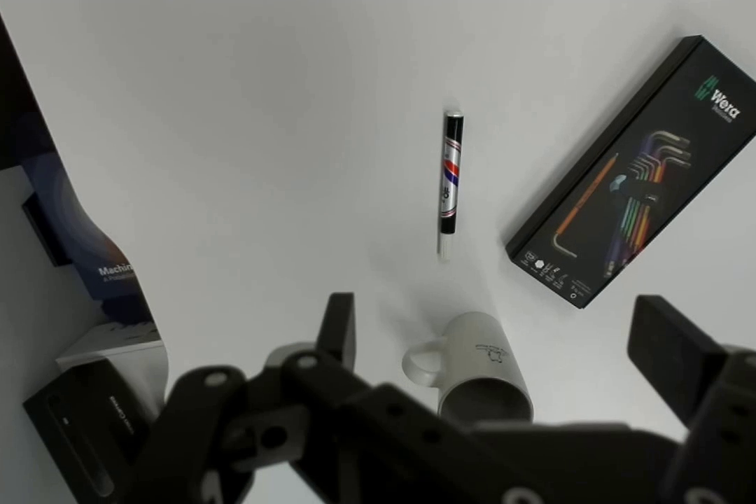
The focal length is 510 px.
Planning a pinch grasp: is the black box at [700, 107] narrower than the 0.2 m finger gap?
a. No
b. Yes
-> b. Yes
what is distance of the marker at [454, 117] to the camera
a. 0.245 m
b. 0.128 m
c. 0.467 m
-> c. 0.467 m
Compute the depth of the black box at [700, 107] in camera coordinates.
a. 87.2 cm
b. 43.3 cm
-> b. 43.3 cm
